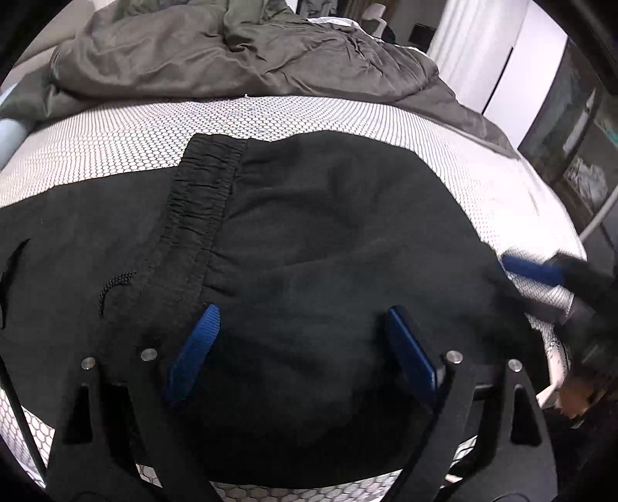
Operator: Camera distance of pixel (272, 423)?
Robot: 0.098 metres
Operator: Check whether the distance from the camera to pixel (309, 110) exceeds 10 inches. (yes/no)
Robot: yes
